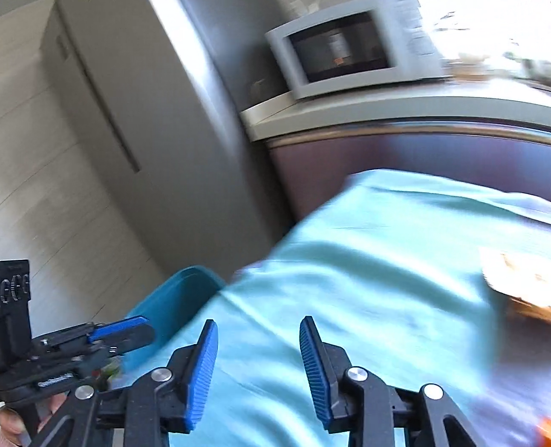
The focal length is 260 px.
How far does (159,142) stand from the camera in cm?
73.4

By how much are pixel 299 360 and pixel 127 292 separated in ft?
4.72

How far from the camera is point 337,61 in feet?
2.03

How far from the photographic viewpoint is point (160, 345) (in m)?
0.42

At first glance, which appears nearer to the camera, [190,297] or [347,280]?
[347,280]

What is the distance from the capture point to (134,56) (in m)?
0.55

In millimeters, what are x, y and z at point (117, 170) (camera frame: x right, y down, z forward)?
(-682, -257, 990)

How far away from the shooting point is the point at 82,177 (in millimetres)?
1080

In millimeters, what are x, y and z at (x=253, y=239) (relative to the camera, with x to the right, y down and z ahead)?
(-66, 47, 786)

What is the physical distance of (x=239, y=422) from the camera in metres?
0.13

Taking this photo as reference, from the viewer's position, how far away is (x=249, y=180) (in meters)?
0.68

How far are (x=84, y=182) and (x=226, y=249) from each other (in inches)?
35.37

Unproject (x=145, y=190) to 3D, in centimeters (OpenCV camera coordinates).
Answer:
(-51.8, -14.8, 95.9)

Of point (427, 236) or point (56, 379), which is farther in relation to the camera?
point (427, 236)

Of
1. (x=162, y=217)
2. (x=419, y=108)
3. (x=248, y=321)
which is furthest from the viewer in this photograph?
(x=162, y=217)

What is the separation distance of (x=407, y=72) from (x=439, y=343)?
0.64 m

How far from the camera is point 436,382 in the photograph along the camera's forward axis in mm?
114

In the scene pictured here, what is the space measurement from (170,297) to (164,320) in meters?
0.05

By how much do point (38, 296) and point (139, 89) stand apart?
1.10 meters

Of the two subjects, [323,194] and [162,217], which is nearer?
[323,194]

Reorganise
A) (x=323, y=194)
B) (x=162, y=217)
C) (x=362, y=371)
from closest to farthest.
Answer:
1. (x=362, y=371)
2. (x=323, y=194)
3. (x=162, y=217)

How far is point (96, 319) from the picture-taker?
43.95 inches

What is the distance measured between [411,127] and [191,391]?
54.0cm
